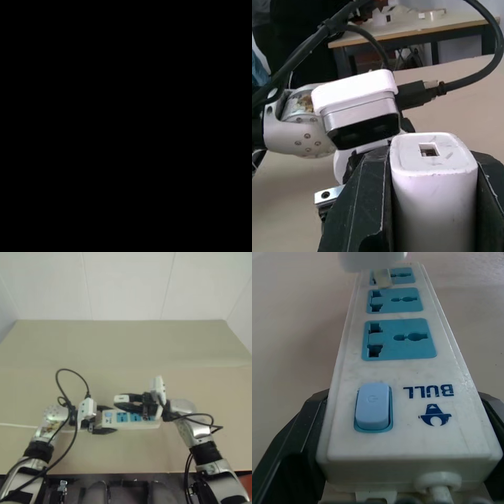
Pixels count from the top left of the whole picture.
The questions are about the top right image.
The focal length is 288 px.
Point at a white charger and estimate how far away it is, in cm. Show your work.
Pixel: (431, 195)
Edges: (395, 213), (475, 211)
Size in the image = sqrt((475 - 395)**2 + (213 - 211)**2) = 80 px
Real size ~ 2.0 cm
Distance from the camera = focal length * real size / size in the image = 288 * 2.0 / 80 = 7.2 cm
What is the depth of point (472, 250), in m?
0.075
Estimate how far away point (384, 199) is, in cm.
6.5
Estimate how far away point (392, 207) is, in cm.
7.4
